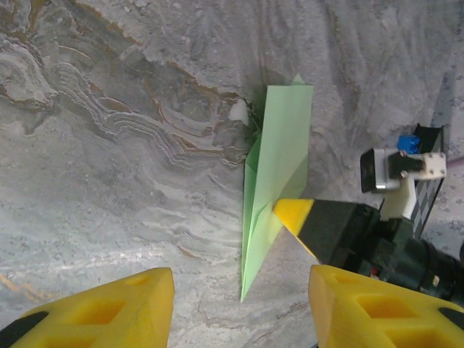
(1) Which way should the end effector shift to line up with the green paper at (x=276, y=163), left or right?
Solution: right
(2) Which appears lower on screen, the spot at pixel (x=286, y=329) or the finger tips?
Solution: the spot at pixel (x=286, y=329)
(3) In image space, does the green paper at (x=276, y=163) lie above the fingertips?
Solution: yes
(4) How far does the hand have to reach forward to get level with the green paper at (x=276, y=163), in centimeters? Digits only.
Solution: 16.5
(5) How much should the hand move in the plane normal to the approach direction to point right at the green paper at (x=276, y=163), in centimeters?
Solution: right by 3.3 / down by 2.9
